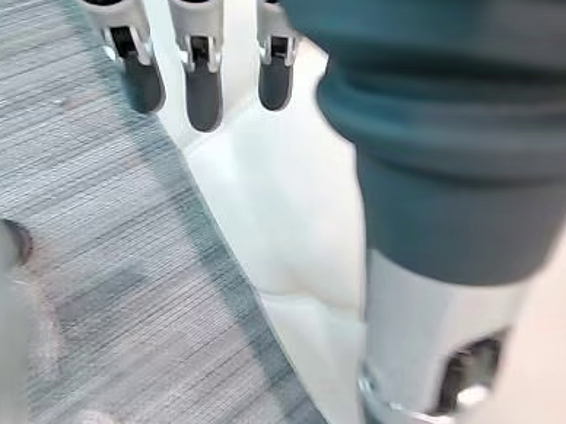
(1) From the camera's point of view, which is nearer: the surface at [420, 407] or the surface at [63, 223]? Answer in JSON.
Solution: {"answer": "surface at [420, 407]"}
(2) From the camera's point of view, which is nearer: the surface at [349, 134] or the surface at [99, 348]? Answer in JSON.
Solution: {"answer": "surface at [349, 134]"}
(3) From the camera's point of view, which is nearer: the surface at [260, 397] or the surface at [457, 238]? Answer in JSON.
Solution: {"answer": "surface at [457, 238]"}
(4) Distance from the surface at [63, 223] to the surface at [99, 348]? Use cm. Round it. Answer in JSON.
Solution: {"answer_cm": 16}
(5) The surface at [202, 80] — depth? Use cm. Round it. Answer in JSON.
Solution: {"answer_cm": 18}
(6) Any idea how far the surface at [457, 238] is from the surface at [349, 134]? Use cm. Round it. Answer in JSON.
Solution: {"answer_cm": 2}
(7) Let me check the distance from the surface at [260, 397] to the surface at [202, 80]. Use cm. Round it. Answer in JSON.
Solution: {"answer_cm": 53}
